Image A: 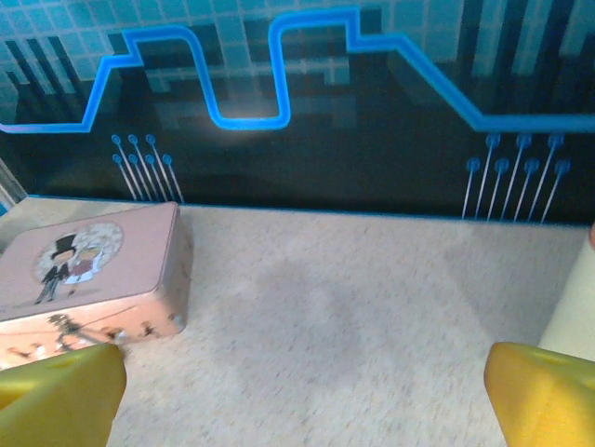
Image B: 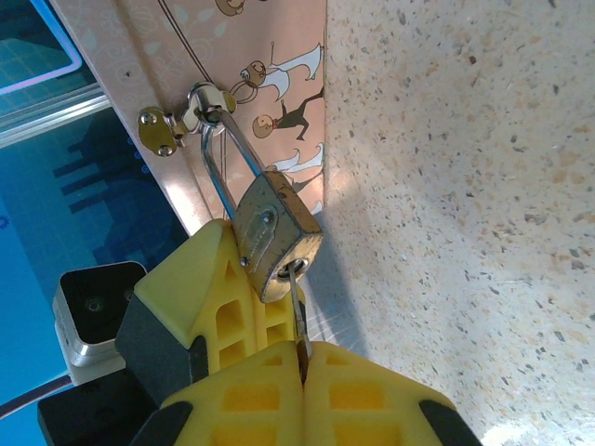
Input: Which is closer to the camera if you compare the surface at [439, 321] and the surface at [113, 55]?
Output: surface at [113, 55]
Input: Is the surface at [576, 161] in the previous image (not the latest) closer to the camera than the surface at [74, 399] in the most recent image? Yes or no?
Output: no
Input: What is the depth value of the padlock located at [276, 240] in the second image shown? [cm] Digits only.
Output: 10.0
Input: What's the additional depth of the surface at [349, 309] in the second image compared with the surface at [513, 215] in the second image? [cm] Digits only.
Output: 20.7
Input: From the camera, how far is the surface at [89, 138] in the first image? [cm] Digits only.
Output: 66.3
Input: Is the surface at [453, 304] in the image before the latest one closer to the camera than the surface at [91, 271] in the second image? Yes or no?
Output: no
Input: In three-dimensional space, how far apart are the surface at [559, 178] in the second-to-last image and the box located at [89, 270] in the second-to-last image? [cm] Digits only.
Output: 63.0
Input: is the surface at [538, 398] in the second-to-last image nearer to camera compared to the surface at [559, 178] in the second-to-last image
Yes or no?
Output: yes
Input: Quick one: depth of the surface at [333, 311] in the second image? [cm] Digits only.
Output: 36.6
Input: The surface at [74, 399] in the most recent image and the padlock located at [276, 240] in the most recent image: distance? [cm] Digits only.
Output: 10.3
